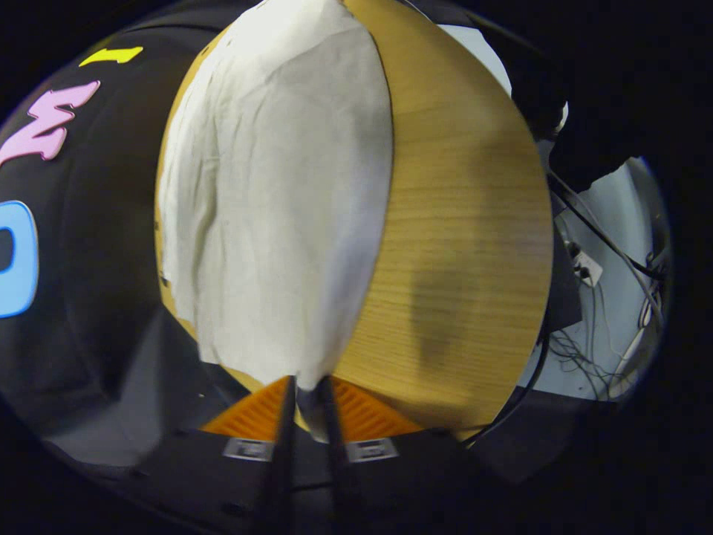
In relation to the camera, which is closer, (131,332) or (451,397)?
(451,397)

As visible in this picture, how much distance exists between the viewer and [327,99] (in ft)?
0.34

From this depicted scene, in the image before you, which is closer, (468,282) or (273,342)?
(468,282)

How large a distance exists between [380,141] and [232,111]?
170 millimetres

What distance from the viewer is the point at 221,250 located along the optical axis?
0.614 feet

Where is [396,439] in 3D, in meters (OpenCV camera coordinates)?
(0.018, 0.068, 0.062)

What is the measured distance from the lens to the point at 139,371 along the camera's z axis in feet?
1.06

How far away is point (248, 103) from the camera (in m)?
0.14

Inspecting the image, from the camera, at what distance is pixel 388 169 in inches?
3.97

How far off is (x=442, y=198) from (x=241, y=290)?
0.526ft

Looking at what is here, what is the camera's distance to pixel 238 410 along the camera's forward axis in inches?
3.15

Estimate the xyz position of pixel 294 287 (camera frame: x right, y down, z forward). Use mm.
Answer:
(-37, 14, 139)

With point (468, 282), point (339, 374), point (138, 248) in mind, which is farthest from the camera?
point (138, 248)

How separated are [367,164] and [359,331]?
93mm

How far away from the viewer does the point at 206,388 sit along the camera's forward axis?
398mm

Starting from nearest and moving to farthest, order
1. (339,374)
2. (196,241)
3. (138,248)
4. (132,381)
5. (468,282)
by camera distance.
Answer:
(468,282) < (339,374) < (196,241) < (132,381) < (138,248)

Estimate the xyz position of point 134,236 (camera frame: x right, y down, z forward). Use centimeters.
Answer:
(-52.8, -9.2, 38.2)

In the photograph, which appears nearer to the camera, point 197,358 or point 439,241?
point 439,241

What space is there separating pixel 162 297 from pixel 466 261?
0.68 m

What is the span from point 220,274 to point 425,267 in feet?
0.58

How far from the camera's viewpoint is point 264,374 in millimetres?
164

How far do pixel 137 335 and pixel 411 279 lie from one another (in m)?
0.64

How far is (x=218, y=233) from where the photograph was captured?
188mm
